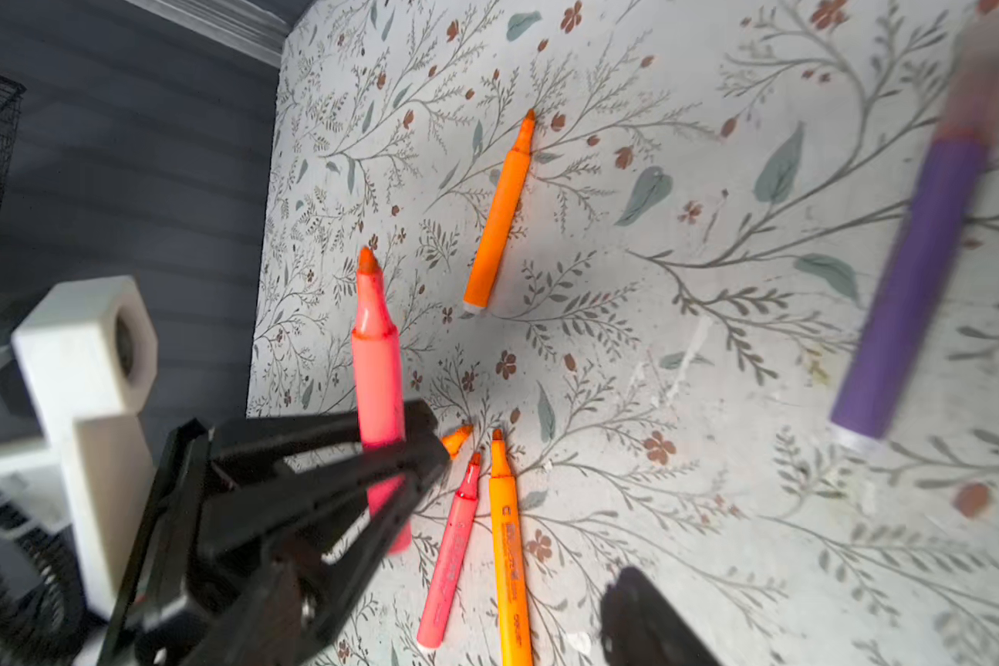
Question: If the gripper closed right now aiming at the orange pen located at [518, 162], on which side of the gripper, from the camera's view, would the orange pen located at [518, 162] be left behind, right or left?
Answer: right

Question: With the origin at the orange pen located at [518, 162] and x increasing to the right in the image, is the purple pen located at [991, 52]'s x coordinate positive or negative?
Answer: positive

Question: Does the pink pen located at [467, 499] sit sideways between the purple pen located at [991, 52] and the image's right edge?
Answer: no

Question: If the photo is revealed on screen with an upward wipe, which of the orange pen located at [518, 162] or the pink pen located at [467, 499] shows up first?
Answer: the pink pen

